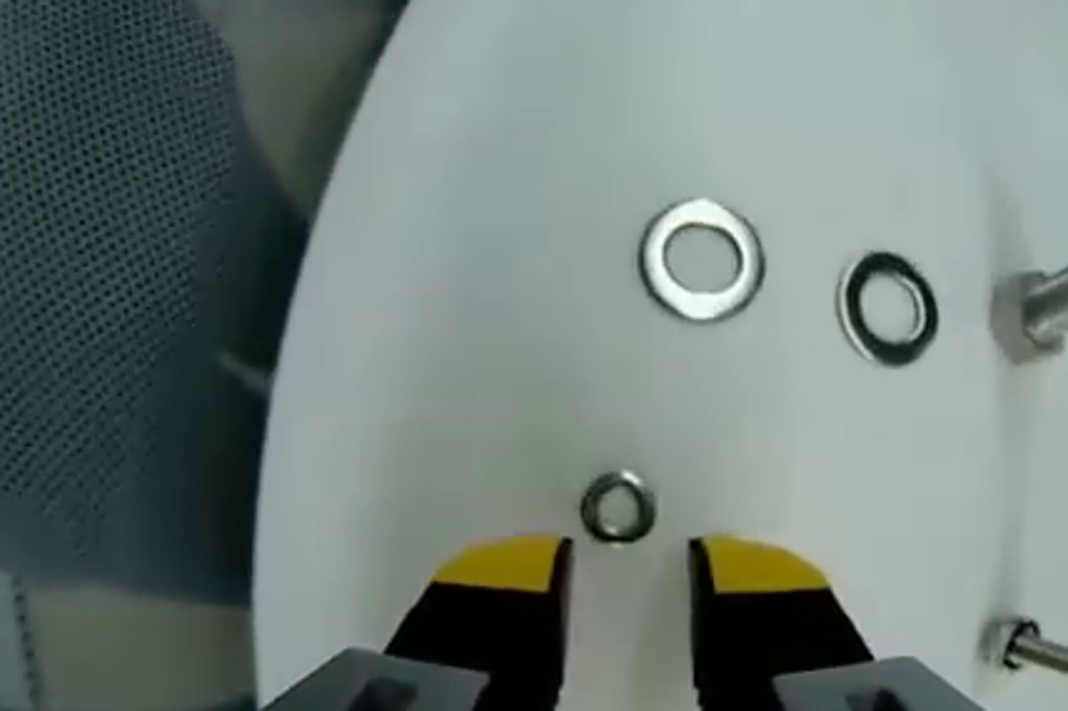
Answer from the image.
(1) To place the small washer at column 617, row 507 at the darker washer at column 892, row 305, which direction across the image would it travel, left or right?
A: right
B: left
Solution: A
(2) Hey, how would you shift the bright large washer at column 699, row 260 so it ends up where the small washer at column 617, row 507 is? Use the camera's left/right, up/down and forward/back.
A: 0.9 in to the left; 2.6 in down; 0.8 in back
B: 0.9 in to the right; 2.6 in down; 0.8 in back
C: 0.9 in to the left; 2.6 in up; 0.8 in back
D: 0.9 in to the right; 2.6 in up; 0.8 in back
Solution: A
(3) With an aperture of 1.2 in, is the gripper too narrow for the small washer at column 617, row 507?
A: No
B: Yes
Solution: A
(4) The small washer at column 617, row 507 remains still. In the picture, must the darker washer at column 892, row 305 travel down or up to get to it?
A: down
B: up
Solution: A
